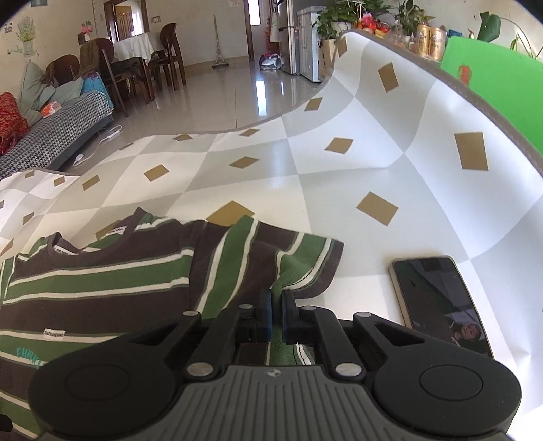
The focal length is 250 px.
- What's the 3D distance the phone at (441, 301) to the spot at pixel (199, 197) in centimeters? No need to be exact.
- Approximately 31 cm.
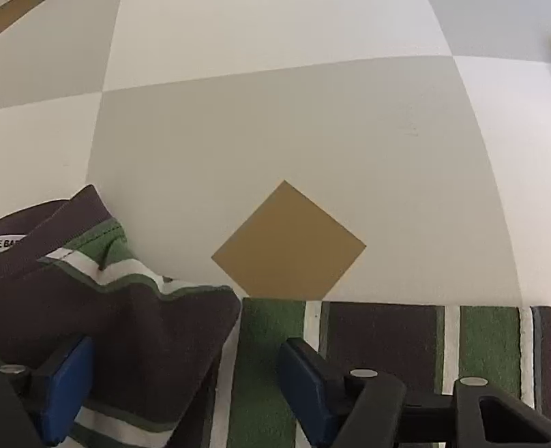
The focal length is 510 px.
- What's the 3D distance the spot at pixel (107, 421) to the shirt at (17, 300) in centimeters? No need to be exact.
- Approximately 6 cm.
